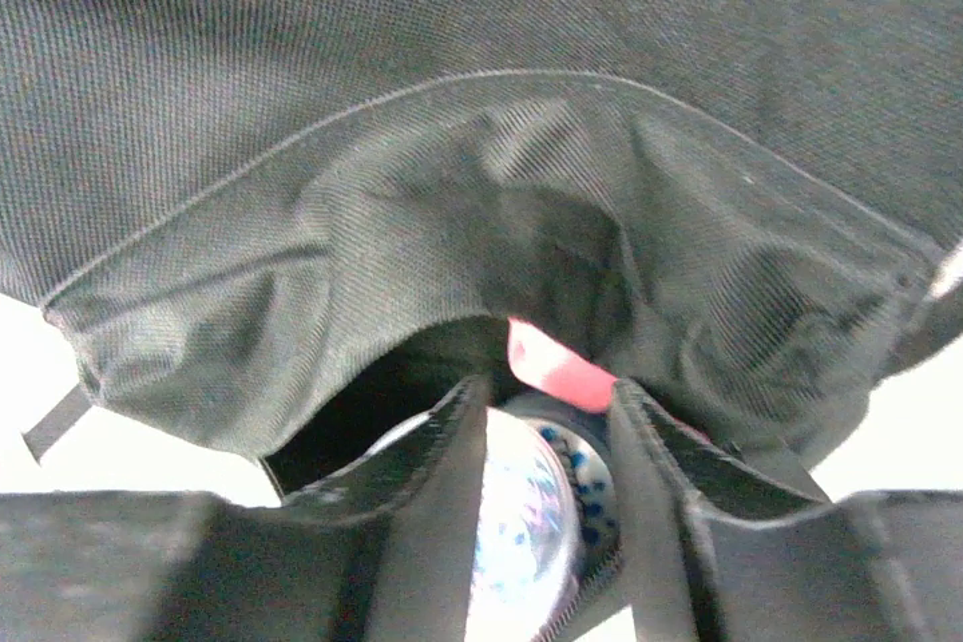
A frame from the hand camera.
Prompt: What's the along-axis gap between the gripper tips and the large black fabric backpack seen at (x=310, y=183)?
Response: 14 mm

Prompt: The large black fabric backpack, left or right of the fingertips, and how much?
[A] right: 48 mm
[B] left: 48 mm
Response: [B] left: 48 mm

